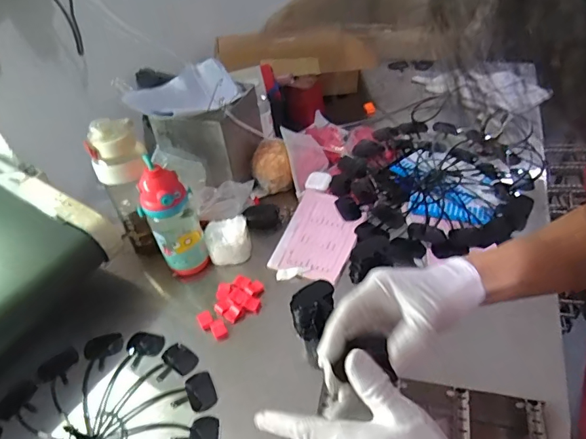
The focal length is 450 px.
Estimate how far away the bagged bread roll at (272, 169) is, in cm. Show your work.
Edges: (272, 138), (272, 194)
Actual size ≈ 11.4 cm
Size in the image = 194 - 138 = 56 px
Distance = focal length * actual size / size in the image = 450 * 11.4 / 56 = 91.6 cm
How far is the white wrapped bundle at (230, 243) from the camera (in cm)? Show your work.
Edges: (223, 219), (234, 265)
Actual size ≈ 8.4 cm
Size in the image = sqrt((234 - 223)^2 + (265 - 219)^2) = 47 px
Distance = focal length * actual size / size in the image = 450 * 8.4 / 47 = 80.4 cm
